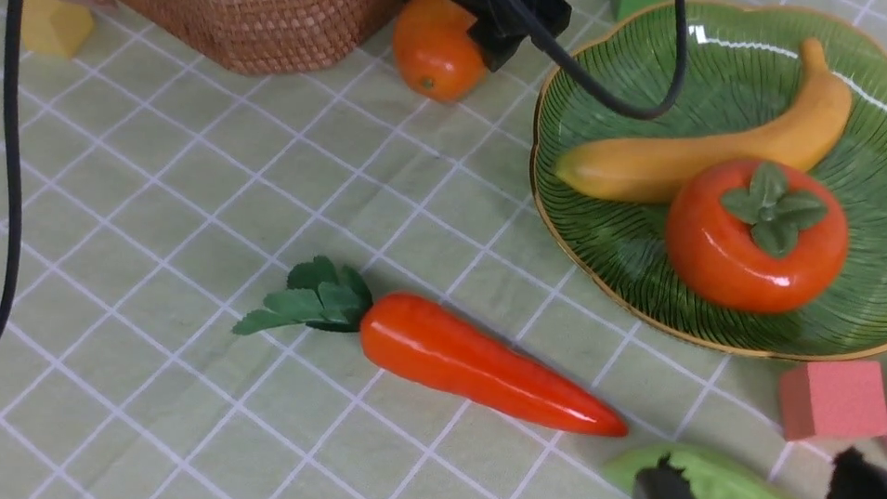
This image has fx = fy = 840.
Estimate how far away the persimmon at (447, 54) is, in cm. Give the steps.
Physical size ≈ 6.4 cm
Opposite edges: (397, 19), (481, 79)
Size in pixels = √((481 − 397)² + (79 − 19)²) = 103 px
Depth = focal length × physical size / size in pixels = 840 × 6.4 / 103 = 52.2 cm
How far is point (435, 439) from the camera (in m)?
0.43
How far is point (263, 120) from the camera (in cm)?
54.0
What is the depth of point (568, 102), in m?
0.51
